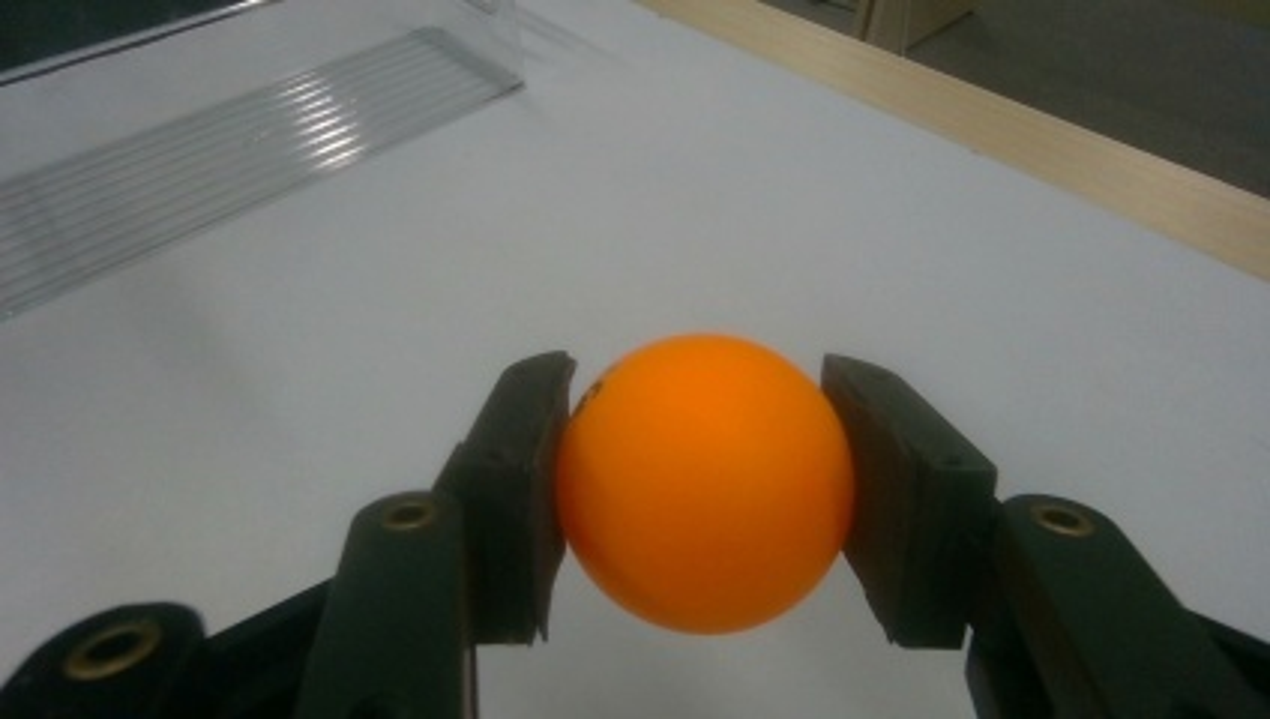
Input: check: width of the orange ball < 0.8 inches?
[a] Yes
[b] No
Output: [b]
